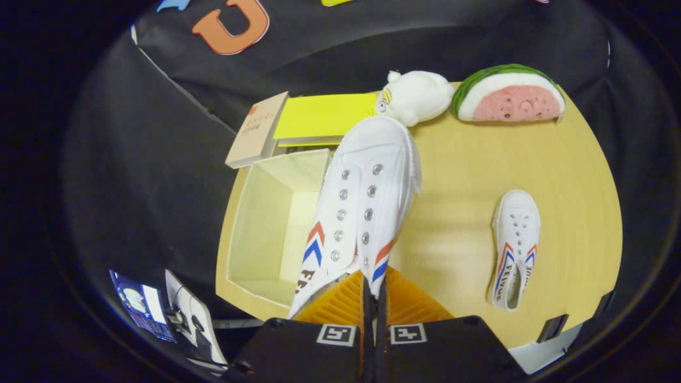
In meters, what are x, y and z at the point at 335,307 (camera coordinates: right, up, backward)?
(-0.006, -0.070, -0.093)

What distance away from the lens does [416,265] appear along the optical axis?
0.34 metres

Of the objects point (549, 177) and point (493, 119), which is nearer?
point (549, 177)

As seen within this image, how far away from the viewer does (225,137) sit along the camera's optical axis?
2.979 ft

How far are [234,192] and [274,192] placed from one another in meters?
0.28

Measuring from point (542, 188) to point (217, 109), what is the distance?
1.23m

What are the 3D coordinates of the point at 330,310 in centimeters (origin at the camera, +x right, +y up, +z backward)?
(-0.8, -7.0, -9.1)

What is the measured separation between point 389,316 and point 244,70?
0.88 m

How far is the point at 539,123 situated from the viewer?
1.048 ft

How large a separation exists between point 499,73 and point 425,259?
0.47m

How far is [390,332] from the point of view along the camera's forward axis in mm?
61

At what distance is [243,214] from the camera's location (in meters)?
0.38

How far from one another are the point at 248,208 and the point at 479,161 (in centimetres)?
49.5

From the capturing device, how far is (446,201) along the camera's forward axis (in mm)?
365

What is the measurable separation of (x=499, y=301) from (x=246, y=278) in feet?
1.45

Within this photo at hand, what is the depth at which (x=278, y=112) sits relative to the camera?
0.54 m

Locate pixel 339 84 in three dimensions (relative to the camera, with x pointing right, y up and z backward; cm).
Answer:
(-2.0, 44.0, -66.4)

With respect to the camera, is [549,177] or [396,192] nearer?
[396,192]

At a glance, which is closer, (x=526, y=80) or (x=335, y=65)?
(x=526, y=80)

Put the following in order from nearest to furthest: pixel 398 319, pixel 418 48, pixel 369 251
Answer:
1. pixel 398 319
2. pixel 369 251
3. pixel 418 48

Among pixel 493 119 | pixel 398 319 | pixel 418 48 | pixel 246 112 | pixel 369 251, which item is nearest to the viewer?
pixel 398 319

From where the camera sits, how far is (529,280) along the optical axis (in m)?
0.22

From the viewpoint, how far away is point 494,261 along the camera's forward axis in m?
0.27
